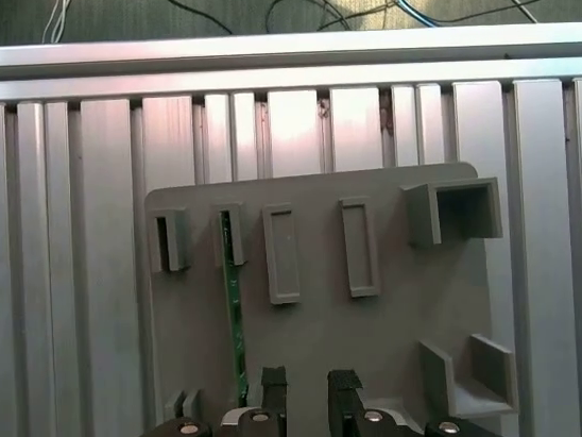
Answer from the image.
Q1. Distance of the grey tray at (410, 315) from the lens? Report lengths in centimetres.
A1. About 25.8 cm

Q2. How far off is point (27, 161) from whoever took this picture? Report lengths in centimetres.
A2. About 26.2 cm

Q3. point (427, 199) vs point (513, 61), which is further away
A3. Point (513, 61)

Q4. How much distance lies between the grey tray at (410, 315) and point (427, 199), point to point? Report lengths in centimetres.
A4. About 7.7 cm

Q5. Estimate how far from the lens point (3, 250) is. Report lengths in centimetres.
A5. About 25.9 cm

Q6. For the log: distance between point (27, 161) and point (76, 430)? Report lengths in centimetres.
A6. About 17.3 cm

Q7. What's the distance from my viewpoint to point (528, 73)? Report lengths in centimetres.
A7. About 27.3 cm

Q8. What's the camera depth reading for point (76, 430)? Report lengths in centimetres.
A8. About 25.7 cm

